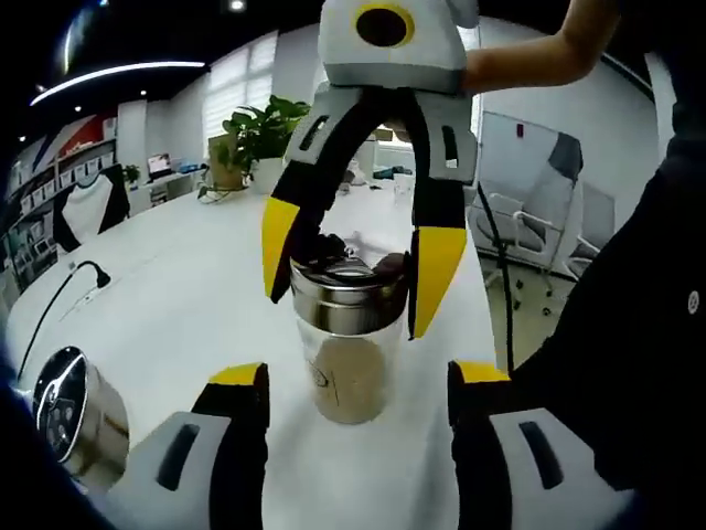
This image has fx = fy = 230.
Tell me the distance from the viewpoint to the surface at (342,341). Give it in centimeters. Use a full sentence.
From where the picture was taken, the surface at (342,341) is about 9.2 centimeters away.
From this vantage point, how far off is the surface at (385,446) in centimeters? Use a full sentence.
The distance between the camera and the surface at (385,446) comes out to 12.1 centimeters.
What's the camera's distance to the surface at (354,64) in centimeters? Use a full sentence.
In camera coordinates, the surface at (354,64) has a depth of 8.6 centimeters.
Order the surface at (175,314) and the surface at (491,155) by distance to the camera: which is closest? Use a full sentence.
Looking at the surface at (175,314) and the surface at (491,155), what sits nearer the lens is the surface at (175,314).
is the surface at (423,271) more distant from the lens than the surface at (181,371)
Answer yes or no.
No.
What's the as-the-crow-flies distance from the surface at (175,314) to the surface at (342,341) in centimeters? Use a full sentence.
The segment joining the surface at (175,314) and the surface at (342,341) has a length of 25.0 centimeters.
